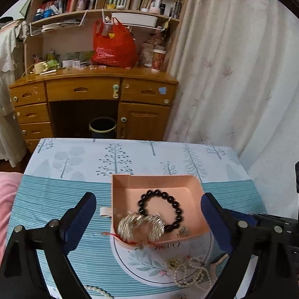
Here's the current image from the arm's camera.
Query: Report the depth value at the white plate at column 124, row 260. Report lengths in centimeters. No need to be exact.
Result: 18
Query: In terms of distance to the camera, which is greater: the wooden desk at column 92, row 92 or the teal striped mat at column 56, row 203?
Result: wooden desk
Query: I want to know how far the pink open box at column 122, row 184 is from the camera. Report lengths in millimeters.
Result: 271
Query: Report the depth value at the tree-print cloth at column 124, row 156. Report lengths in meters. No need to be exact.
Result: 0.35
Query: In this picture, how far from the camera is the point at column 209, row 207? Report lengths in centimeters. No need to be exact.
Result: 9
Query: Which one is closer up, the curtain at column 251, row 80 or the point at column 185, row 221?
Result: point at column 185, row 221
